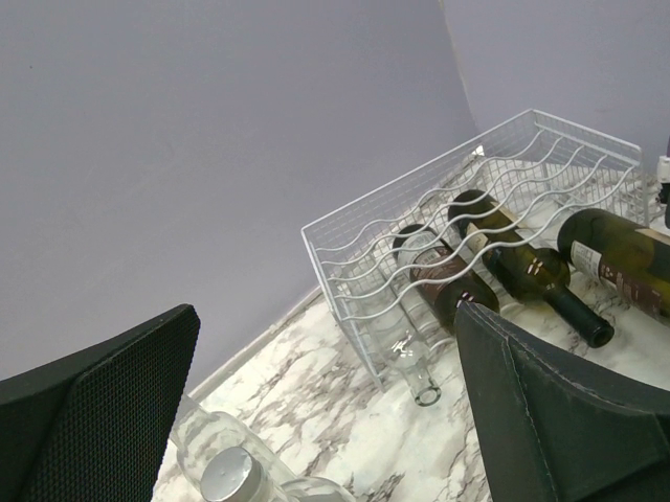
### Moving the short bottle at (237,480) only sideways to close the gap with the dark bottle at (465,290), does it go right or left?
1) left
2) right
2) right

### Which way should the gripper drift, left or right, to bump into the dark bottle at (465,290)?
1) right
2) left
1) right

